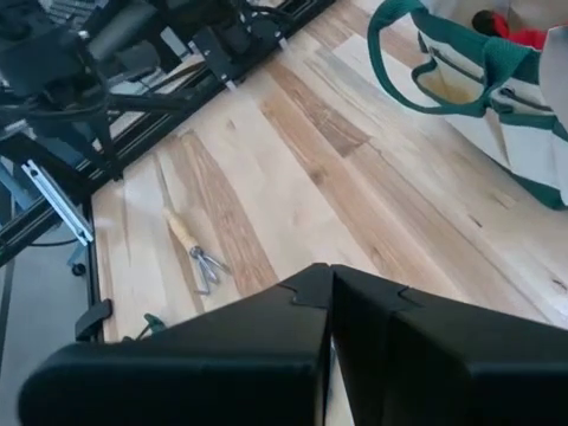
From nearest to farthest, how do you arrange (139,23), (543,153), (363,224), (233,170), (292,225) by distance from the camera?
(543,153), (363,224), (292,225), (233,170), (139,23)

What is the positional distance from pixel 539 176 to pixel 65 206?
0.614 meters

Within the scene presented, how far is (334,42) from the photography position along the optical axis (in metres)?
0.560

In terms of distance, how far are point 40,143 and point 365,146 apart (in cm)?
49.5

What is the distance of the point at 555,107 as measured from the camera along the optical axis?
0.608 ft

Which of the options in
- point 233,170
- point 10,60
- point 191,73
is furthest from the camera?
point 191,73

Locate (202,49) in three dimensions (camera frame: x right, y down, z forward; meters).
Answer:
(-0.141, -0.286, 0.675)

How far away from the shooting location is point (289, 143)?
49.4 centimetres

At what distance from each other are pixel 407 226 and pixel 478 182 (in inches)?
2.93

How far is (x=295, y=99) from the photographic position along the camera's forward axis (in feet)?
1.752

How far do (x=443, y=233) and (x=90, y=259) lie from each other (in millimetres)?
489

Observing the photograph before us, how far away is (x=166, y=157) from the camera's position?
2.018 feet

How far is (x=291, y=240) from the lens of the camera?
41.3cm

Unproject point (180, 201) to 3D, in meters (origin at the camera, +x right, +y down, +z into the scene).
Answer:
(-0.144, -0.016, 0.541)

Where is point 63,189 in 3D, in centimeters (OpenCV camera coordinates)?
(-36.2, -3.8, 63.9)

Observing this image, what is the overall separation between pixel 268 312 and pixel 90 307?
21.01 inches

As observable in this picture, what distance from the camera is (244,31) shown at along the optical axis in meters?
0.602

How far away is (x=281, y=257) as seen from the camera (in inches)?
16.08

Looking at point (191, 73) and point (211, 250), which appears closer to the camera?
point (211, 250)

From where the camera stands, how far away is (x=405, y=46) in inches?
18.98

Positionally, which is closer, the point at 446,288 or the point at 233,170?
the point at 446,288

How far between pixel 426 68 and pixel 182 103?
43.2 cm

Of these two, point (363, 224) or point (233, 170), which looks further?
point (233, 170)
